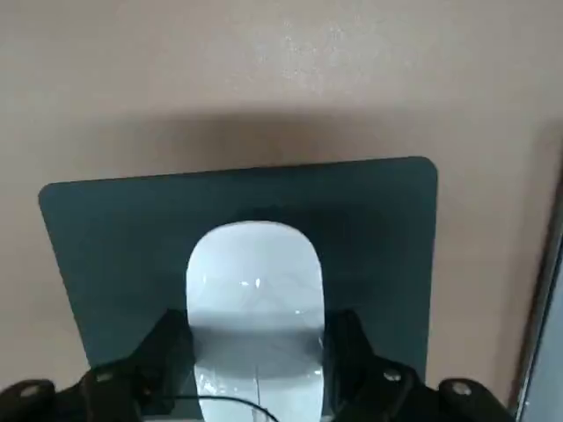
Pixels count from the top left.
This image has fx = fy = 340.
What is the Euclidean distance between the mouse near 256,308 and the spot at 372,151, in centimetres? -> Approximately 9.3 cm.
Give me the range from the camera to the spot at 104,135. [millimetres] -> The depth is 169 mm.
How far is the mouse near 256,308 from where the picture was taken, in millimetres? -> It's roughly 130 mm from the lens.
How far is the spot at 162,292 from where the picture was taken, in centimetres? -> It's roughly 19.4 cm from the lens.
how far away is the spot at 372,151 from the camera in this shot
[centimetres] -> It's roughly 16.6 cm from the lens.
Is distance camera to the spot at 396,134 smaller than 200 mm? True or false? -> true
